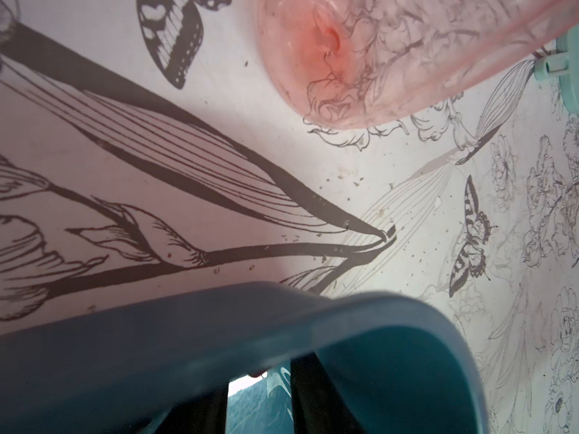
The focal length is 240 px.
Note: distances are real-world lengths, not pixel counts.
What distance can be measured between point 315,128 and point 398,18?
92 millimetres

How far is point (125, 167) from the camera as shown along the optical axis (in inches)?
2.93

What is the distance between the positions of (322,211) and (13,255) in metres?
0.11

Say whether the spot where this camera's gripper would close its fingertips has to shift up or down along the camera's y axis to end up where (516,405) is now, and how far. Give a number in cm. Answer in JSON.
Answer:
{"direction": "down", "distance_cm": 11.9}

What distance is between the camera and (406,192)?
0.16 meters

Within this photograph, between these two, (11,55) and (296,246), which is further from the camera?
(296,246)

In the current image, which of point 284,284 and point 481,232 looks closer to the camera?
point 284,284

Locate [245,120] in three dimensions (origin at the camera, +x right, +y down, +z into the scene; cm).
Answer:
(-1.9, -3.7, 9.8)

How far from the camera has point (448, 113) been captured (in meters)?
0.18

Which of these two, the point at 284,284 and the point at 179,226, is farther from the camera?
the point at 284,284

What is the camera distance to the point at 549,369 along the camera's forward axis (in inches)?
12.38

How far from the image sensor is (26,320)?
0.202 ft

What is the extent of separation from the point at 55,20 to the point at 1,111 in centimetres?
3.0

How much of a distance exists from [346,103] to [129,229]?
0.371 feet

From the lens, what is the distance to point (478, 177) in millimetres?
211

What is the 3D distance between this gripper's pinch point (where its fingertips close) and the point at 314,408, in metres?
0.03

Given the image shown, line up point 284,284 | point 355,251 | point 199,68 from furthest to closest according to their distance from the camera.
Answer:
point 355,251, point 284,284, point 199,68

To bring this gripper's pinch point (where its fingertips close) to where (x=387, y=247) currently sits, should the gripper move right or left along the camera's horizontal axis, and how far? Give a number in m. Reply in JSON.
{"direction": "right", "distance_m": 0.067}

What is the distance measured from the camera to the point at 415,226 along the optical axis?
6.50 inches

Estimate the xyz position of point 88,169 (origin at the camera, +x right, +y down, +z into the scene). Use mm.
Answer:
(-63, -14, 69)

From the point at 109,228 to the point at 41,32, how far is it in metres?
0.06

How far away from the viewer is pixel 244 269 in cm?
9.9

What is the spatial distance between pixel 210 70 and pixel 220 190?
0.04 metres

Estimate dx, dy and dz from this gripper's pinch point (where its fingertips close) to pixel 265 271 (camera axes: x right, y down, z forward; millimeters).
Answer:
(1, -27, 10)

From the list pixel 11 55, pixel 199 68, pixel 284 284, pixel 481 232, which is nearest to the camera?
pixel 11 55

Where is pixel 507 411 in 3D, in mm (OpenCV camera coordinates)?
(198, 168, 253)

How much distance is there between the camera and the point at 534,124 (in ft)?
0.90
